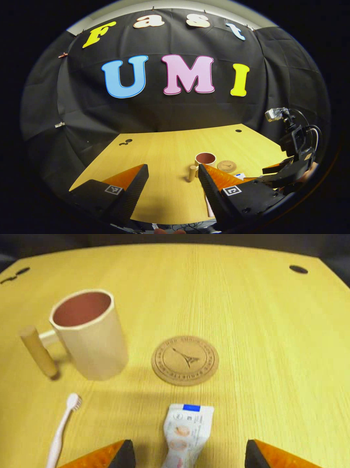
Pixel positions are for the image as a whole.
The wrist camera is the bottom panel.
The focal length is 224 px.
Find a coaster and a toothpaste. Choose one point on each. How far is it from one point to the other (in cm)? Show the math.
Coaster: pixel (185, 360), depth ≈ 31.1 cm
Toothpaste: pixel (180, 467), depth ≈ 17.3 cm
Offset in the image plane ≈ 10.0 cm
Depth offset = 31.1 - 17.3 = 13.8 cm
Distance = sqrt(offset in the image plane^2 + depth offset^2) = sqrt(10.0^2 + 13.8^2) = 17.0 cm
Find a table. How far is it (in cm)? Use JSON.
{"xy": [286, 369], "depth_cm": 29.7}
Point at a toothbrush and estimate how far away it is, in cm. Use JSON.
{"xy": [61, 432], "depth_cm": 21.8}
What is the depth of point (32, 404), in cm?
24.8
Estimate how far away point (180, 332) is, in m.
0.355
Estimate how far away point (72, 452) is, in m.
0.204
